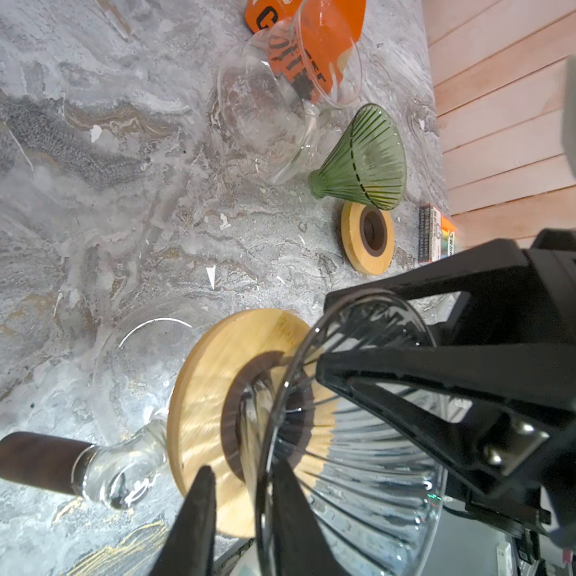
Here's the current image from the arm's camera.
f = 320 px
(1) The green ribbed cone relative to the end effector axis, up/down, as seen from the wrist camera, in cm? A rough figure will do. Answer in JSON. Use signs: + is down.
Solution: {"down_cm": -7}
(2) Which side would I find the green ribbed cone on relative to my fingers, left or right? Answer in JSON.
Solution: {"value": "right"}
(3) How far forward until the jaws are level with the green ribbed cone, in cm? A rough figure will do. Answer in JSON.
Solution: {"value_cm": 31}
